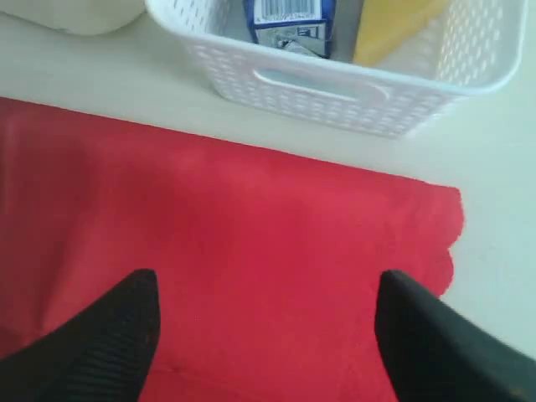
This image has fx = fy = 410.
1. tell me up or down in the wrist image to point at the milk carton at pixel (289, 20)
Up
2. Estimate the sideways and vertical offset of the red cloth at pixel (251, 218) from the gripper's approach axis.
Left: 0.9 centimeters and down: 2.4 centimeters
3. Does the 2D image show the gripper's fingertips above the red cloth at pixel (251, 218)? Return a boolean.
False
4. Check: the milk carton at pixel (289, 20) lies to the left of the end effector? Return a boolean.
False
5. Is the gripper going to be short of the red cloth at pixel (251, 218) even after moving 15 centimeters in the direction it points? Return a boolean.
False
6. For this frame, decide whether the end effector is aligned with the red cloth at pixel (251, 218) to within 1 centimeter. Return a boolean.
False
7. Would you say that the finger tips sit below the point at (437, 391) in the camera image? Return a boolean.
False
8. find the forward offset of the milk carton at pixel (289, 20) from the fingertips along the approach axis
Around 11.9 centimeters
